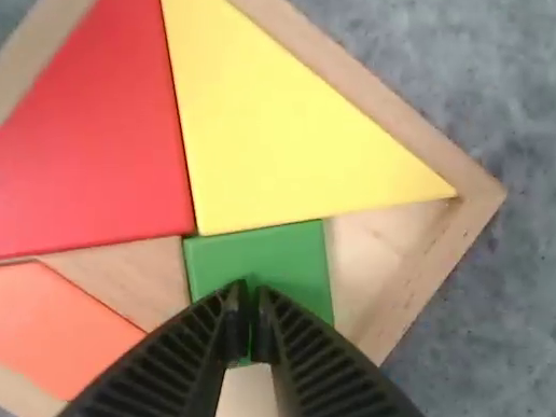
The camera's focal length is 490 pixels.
**Question:** Identify whichever of the surface at (476, 130) and the red triangle at pixel (81, 166) lies farther from the camera.
(1) the surface at (476, 130)
(2) the red triangle at pixel (81, 166)
**Answer:** 1

**Question:** Identify whichever of the surface at (543, 278) and the green square at pixel (258, 256) lies farther from the camera.
(1) the surface at (543, 278)
(2) the green square at pixel (258, 256)
**Answer:** 1

**Question:** Q: distance between the yellow triangle at pixel (274, 122) and the surface at (245, 26)?
(1) 0.5 inches
(2) 0.3 inches
(3) 0.9 inches
**Answer:** 3

